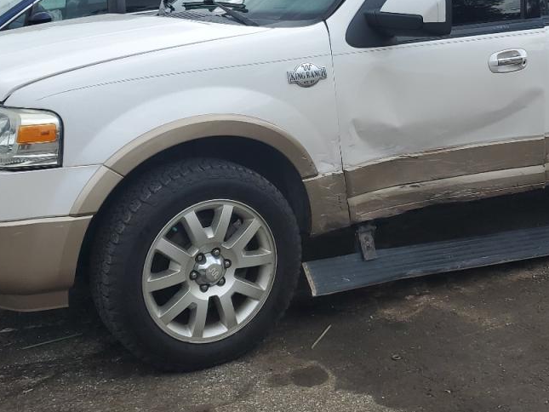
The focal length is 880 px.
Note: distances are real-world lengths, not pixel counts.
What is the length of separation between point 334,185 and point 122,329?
110 cm

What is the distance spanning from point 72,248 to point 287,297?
3.12ft

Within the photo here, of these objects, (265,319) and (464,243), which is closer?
(265,319)

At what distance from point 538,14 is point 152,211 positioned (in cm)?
222

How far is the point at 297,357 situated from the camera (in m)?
3.85

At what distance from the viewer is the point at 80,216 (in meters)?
3.36

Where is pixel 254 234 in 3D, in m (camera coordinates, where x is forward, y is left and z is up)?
(3.68, 0.08, -0.12)

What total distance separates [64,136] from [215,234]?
0.71 meters

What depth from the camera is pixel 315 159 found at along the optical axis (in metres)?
3.83

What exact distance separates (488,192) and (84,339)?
2058 mm

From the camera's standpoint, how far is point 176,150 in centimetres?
360

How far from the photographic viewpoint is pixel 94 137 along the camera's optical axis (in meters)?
3.34

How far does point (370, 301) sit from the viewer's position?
14.5ft

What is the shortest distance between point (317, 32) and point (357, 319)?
1.38m

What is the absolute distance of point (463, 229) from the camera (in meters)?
5.33

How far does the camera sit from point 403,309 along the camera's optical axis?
4.30m

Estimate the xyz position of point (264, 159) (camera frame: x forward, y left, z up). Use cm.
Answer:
(389, 4, 21)

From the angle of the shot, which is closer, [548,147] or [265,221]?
[265,221]

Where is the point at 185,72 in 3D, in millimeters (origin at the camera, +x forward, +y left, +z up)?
(3505, 353, 533)

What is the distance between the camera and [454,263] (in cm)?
442
